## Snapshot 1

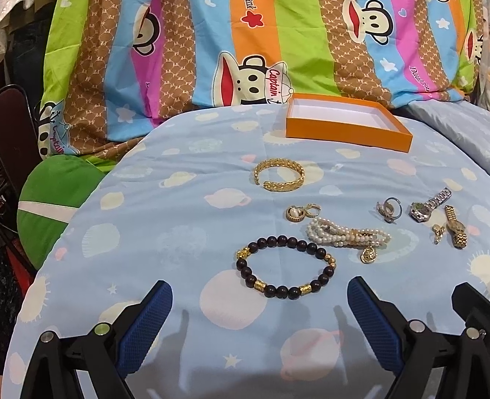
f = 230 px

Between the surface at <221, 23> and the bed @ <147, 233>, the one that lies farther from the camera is the surface at <221, 23>.
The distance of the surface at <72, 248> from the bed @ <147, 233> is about 98 millimeters.
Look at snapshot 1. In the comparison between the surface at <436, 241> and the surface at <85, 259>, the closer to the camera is the surface at <436, 241>.
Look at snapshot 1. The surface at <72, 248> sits 189 millimeters from the camera.
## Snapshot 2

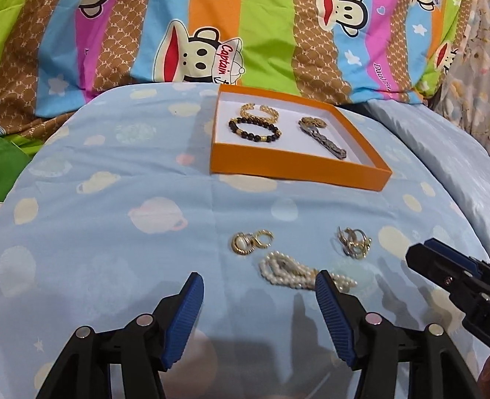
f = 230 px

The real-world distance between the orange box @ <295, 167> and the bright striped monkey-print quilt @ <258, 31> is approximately 458 millimeters.
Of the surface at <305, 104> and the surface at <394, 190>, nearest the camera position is the surface at <394, 190>.
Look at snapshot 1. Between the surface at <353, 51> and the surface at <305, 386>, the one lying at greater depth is the surface at <353, 51>.
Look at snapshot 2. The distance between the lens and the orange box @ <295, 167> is 216 millimeters.
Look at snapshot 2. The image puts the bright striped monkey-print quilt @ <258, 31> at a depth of 453 millimeters.
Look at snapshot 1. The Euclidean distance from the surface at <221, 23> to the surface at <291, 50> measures 209 millimeters.
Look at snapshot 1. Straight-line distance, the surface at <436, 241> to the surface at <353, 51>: 624 millimeters.
